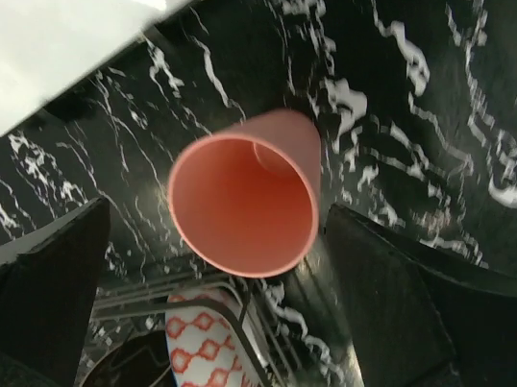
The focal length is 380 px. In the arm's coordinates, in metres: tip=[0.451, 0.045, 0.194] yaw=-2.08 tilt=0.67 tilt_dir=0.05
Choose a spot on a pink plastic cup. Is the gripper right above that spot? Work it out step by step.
Pink plastic cup: pixel (244, 185)
Where the gripper would land: (299, 122)
Error right in the picture ≈ -0.031 m
Error up in the picture ≈ -0.045 m
Picture right, in the arm's axes = (cos(yaw), sin(yaw)) = (cos(-2.08), sin(-2.08)) = (-0.487, -0.873)
Picture up, in the arm's axes = (-sin(yaw), cos(yaw)) = (0.873, -0.487)
Move = error right × picture right + error up × picture up = -0.031 × (-0.487, -0.873) + (-0.045) × (0.873, -0.487) = (-0.024, 0.049) m
Goal = tip + move = (0.451, 0.045) + (-0.024, 0.049) = (0.427, 0.094) m
Length of the move = √((-0.024)² + 0.049²) = 0.055 m
Lined up (within 0.02 m)? 0.055 ≥ 0.02, so no
